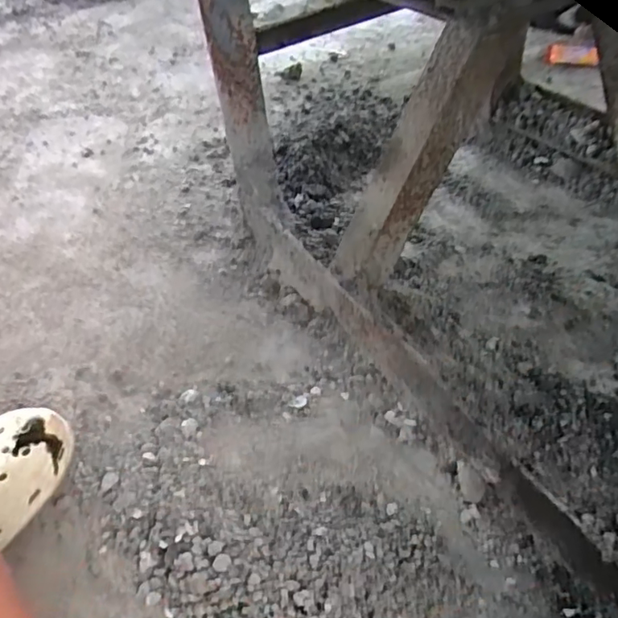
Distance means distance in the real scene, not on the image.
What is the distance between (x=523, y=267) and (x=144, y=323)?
1.566ft

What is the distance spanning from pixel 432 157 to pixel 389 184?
54 mm

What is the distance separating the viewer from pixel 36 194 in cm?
93.6

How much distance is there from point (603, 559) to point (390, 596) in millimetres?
156

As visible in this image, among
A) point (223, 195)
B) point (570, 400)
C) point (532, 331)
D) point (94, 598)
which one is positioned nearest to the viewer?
point (94, 598)

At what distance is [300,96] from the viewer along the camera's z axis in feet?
3.720

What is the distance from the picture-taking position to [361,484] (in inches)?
19.52

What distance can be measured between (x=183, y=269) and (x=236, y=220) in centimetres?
13.0

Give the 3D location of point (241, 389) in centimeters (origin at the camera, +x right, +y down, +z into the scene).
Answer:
(-7.2, 8.7, 58.4)

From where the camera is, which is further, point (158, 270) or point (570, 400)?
point (158, 270)

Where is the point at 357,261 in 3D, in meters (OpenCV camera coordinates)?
(0.056, -0.054, 0.622)

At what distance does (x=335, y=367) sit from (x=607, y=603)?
0.315m

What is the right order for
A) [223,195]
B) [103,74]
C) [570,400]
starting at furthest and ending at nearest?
[103,74]
[223,195]
[570,400]

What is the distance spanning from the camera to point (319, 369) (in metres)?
0.597

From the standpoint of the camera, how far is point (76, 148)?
1.046 meters

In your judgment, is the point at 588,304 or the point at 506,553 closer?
the point at 506,553

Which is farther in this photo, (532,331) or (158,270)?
(158,270)

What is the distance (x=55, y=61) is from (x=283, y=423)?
1316 mm

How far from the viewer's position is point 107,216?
0.872 metres

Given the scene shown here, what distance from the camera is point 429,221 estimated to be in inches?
31.45

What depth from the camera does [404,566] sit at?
0.441m

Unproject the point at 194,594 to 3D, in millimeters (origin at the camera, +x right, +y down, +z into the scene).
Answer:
(-86, 215, 409)

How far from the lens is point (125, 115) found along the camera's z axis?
3.788 feet
